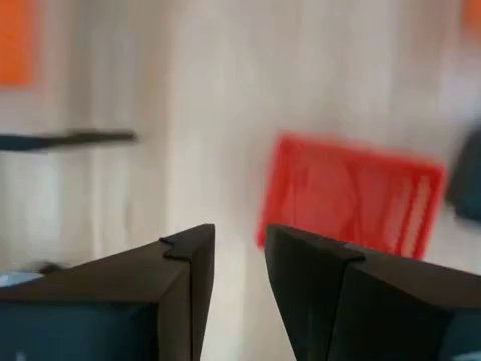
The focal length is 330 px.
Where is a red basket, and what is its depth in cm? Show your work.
Pixel: (356, 195)
Endpoints: (267, 189), (435, 214)
Size in the image = √((435 − 267)² + (214 − 189)²) = 170 px
Actual size ≈ 17.5 cm
Depth = focal length × actual size ÷ size in the image = 330 × 17.5 ÷ 170 = 34.0 cm
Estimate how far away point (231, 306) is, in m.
0.377
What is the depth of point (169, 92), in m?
0.360
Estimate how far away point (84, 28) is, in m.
0.365
